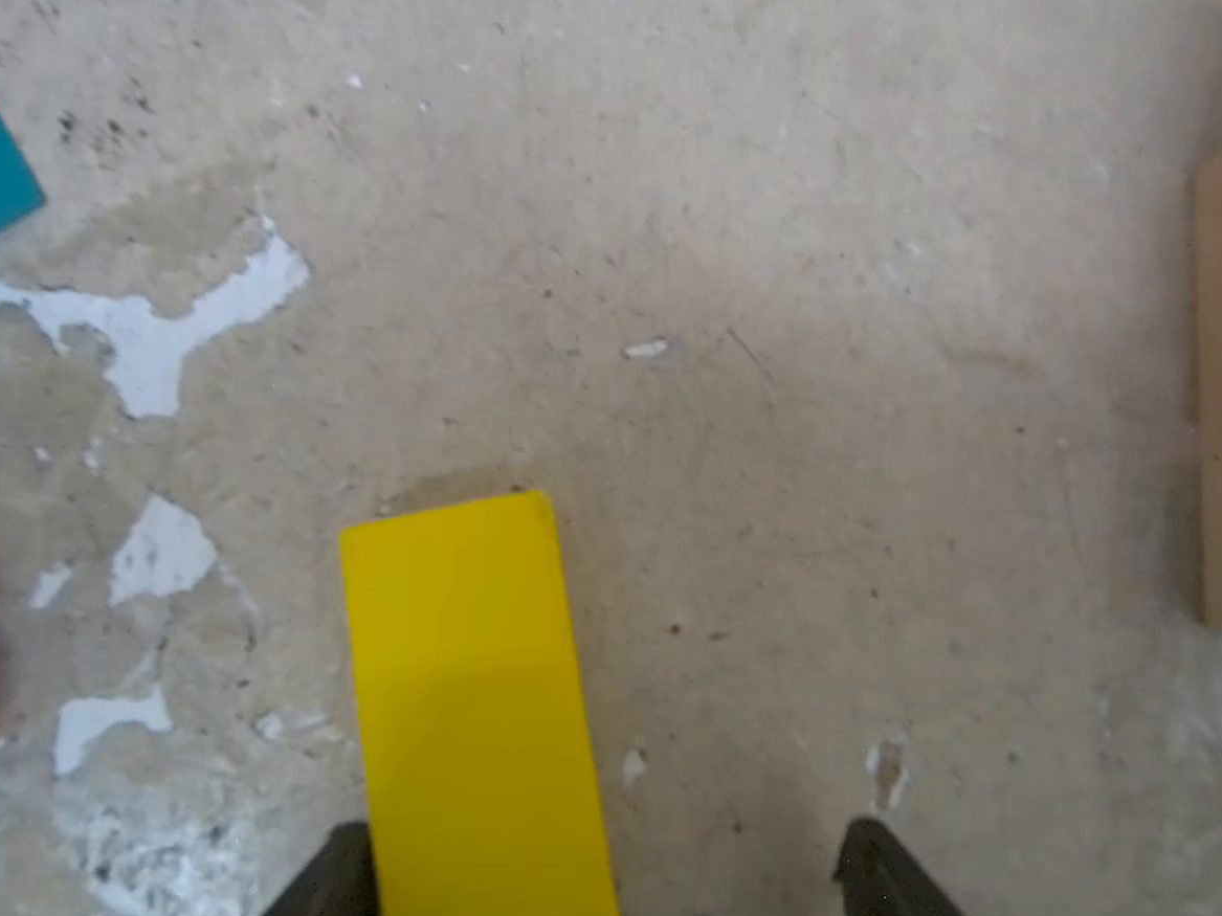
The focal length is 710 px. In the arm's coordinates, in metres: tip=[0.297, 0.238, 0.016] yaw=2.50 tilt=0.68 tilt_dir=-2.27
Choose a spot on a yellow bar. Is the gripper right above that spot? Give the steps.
Yellow bar: at (480, 754)
Going straight down, the gripper lands at: (599, 868)
Error right in the image ≈ -0.016 m
Error up in the image ≈ 0.014 m
Image right, in the arm's axes = (cos(yaw), sin(yaw)) = (cos(2.50), sin(2.50)) = (-0.801, 0.598)
Image up, in the arm's axes = (-sin(yaw), cos(yaw)) = (-0.598, -0.801)
Move = error right * image right + error up * image up = -0.016 * (-0.801, 0.598) + 0.014 * (-0.598, -0.801) = (0.004, -0.021) m
Target = tip + move = (0.297, 0.238) + (0.004, -0.021) = (0.301, 0.217) m
Distance to move = sqrt(0.004^2 + (-0.021)^2) = 0.021 m
Lined up (within 0.02 m)? 0.021 >= 0.02, so no
